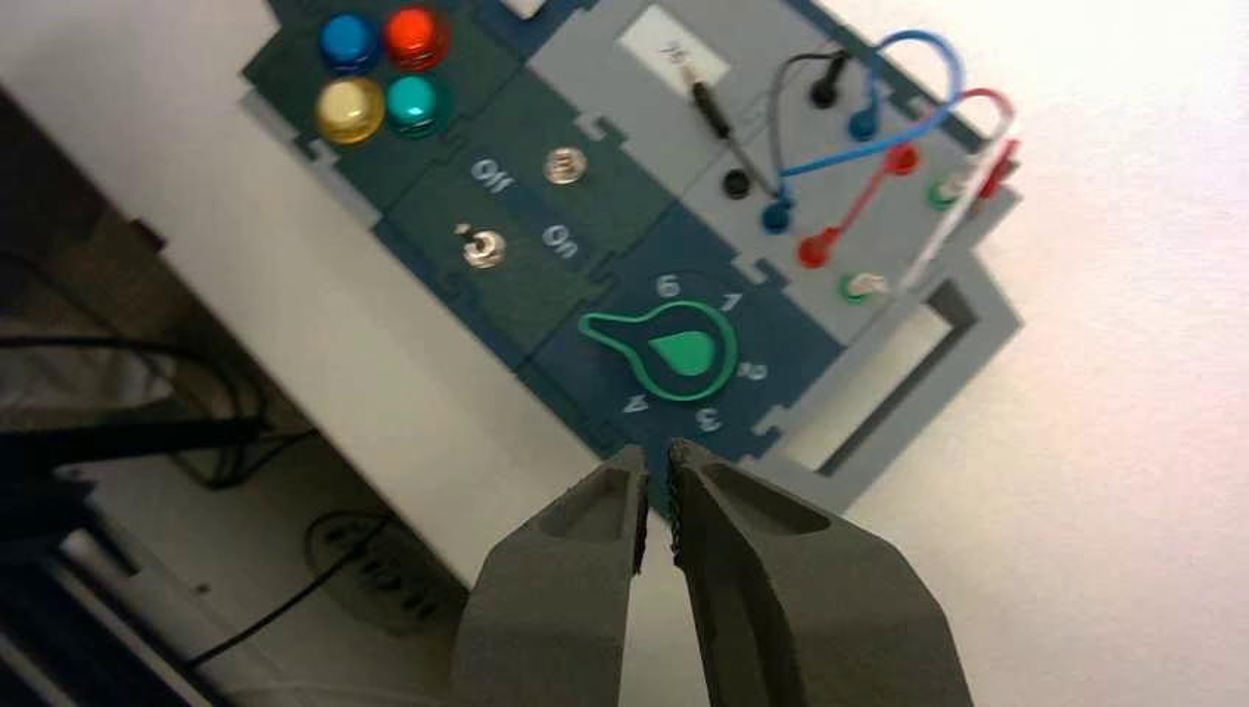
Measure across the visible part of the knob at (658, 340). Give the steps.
Physical size ≈ 3.7 cm
Endpoints: (658, 307), (658, 395)
Apparent size = 395 - 307 = 88 px
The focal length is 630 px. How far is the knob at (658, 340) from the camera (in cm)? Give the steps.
Depth = focal length * physical size / apparent size = 630 * 3.7 / 88 = 26.5 cm
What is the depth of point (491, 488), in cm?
37.2
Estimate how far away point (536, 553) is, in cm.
8.2
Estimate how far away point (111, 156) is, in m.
0.414
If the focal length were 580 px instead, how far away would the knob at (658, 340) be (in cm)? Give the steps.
Depth = focal length * physical size / apparent size = 580 * 3.7 / 88 = 24.4 cm
